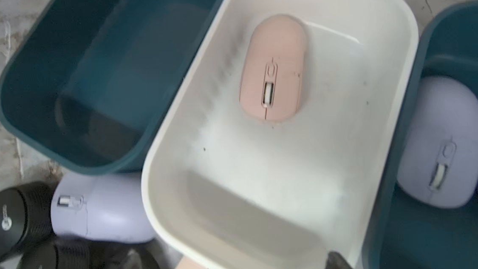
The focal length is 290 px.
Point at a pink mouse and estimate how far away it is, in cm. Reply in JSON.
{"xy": [273, 66], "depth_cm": 26.0}
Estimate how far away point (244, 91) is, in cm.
26.7
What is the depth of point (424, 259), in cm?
22.8
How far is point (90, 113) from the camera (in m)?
0.31
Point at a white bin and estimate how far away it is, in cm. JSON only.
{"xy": [259, 196], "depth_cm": 26.2}
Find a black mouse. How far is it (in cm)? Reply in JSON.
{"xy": [7, 224], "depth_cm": 25.5}
